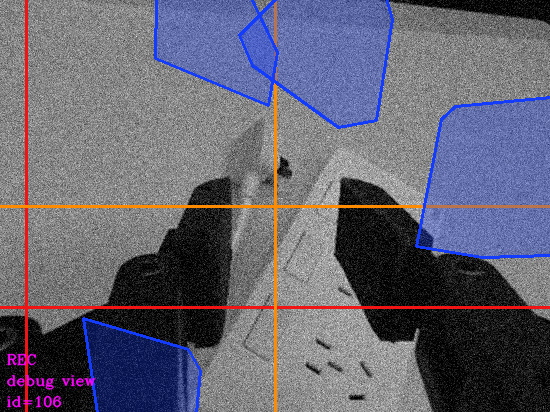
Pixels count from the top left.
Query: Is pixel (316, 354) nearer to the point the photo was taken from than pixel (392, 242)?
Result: no
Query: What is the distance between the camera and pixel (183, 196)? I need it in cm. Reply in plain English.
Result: Relative to the camera, pixel (183, 196) sits at a depth of 23.0 cm.
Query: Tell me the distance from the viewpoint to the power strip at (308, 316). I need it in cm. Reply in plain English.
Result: The camera is separated from the power strip at (308, 316) by 18.4 cm.
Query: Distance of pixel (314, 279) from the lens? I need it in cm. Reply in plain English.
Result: From the viewpoint of this photo, pixel (314, 279) is 19.6 cm away.
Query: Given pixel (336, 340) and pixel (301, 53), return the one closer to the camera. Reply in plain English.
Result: Of pixel (301, 53) and pixel (336, 340), the one nearer the lens is pixel (336, 340).
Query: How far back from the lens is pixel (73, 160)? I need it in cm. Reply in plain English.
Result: From the viewpoint of this photo, pixel (73, 160) is 22.1 cm away.
